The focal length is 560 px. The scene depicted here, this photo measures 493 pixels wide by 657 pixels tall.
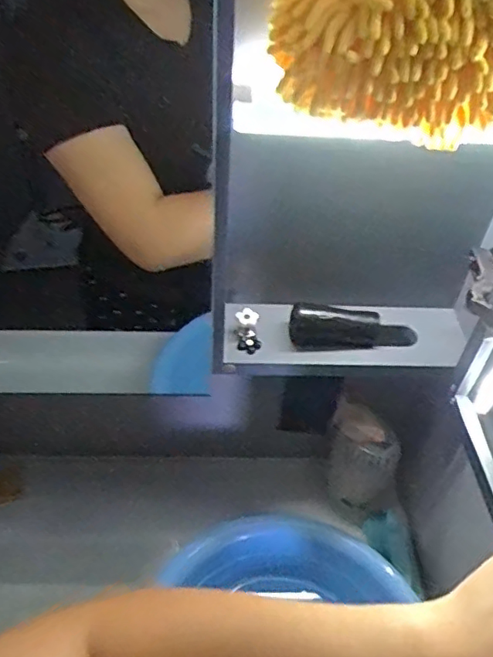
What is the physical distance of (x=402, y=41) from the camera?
321mm

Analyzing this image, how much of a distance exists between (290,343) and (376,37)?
313 mm

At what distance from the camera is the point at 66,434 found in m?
0.844

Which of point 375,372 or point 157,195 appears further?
point 157,195

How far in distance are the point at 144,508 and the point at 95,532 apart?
0.301 ft

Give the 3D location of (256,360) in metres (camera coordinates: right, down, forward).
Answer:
(0.010, 0.032, 0.557)

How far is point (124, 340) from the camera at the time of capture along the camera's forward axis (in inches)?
45.30

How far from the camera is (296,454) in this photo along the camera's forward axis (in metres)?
0.891

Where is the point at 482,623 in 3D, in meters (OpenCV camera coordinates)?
(0.119, 0.148, 0.280)

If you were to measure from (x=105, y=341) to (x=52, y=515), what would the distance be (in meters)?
0.375

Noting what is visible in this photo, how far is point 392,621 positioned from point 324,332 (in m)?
0.306

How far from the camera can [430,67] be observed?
328mm

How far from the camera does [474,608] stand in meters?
0.288

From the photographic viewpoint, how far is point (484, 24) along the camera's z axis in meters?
0.318

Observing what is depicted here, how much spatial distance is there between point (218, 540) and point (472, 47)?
0.583m

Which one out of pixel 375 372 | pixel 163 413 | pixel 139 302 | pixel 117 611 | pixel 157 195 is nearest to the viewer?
pixel 117 611

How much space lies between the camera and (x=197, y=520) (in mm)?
925

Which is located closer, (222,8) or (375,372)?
(222,8)

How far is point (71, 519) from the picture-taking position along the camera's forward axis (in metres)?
0.898

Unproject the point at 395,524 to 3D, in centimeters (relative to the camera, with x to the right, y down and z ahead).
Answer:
(20.4, 26.8, 76.4)

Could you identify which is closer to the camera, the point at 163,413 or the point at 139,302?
the point at 163,413

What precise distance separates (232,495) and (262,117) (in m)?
0.669

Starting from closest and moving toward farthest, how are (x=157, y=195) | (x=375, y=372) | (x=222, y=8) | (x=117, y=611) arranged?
1. (x=222, y=8)
2. (x=117, y=611)
3. (x=375, y=372)
4. (x=157, y=195)
